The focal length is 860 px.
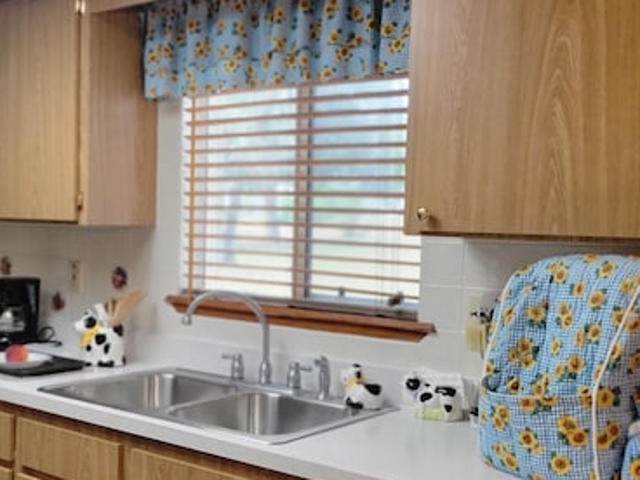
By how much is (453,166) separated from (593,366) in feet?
1.84

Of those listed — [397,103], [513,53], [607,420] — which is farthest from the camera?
[397,103]

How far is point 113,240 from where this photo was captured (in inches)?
117

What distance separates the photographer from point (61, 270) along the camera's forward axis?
3.12 meters

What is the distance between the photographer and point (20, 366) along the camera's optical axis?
251 cm

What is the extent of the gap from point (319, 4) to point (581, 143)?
95 cm

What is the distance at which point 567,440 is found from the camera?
1519 millimetres

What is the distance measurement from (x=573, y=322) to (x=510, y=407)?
20 centimetres

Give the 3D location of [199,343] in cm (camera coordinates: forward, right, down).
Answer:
(268, -38, 33)

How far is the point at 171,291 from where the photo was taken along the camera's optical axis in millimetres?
2815

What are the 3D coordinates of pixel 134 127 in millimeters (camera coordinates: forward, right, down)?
(2778, -606, -367)

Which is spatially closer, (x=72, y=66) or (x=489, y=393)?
(x=489, y=393)

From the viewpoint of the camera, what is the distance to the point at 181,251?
2.81 metres

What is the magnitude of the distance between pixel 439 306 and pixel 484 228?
0.44 m

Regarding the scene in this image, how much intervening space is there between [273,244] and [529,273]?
116 cm

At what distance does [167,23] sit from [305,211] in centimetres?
75

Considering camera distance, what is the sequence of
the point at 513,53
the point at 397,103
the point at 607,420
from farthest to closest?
the point at 397,103 → the point at 513,53 → the point at 607,420

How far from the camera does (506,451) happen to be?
1626 millimetres

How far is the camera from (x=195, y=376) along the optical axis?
2564 mm

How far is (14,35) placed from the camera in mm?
2815

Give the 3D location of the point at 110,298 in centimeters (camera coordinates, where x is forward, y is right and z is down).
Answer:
(297, -74, 20)

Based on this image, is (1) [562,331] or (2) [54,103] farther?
(2) [54,103]
